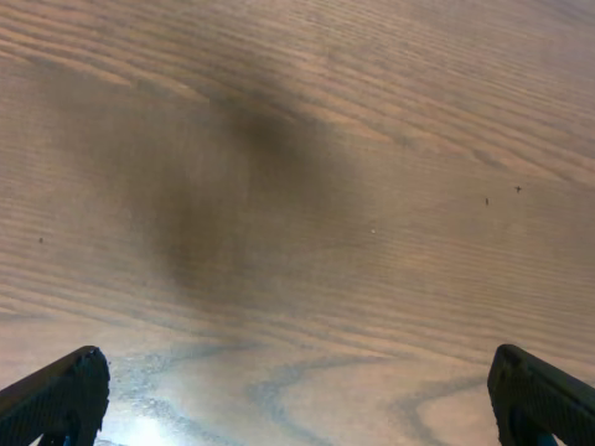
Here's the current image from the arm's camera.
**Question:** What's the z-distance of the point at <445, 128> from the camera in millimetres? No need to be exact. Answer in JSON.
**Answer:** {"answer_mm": 372}

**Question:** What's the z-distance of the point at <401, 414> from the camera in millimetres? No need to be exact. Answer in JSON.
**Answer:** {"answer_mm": 304}

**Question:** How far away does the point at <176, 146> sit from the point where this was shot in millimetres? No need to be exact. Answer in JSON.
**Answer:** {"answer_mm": 311}

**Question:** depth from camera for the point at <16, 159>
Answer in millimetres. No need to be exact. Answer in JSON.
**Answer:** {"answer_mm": 283}

